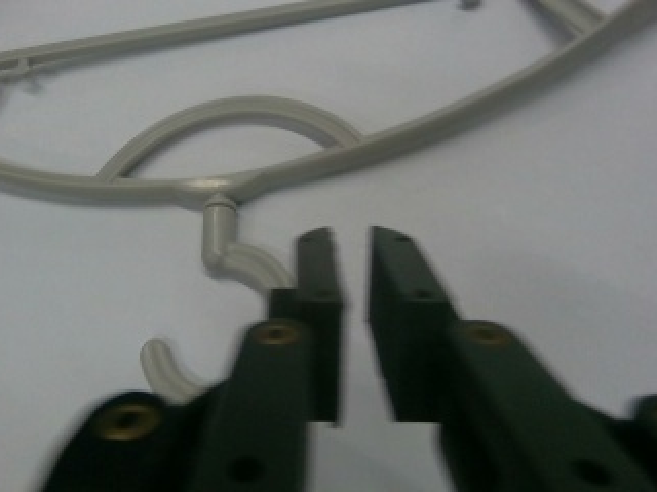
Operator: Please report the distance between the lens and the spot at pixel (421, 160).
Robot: About 18.2 cm
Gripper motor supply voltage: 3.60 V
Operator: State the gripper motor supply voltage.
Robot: The gripper motor supply voltage is 3.60 V.
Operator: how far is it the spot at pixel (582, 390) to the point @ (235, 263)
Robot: About 12.7 cm
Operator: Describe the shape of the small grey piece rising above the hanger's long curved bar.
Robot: A curved arch
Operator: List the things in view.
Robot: Grey plastic hanger, black gripper fingers, white surface
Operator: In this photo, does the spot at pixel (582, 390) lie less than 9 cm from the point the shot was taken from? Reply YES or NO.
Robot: NO
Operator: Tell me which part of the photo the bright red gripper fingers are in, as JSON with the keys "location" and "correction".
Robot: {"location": "bottom", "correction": "The gripper fingers are black, not bright red."}
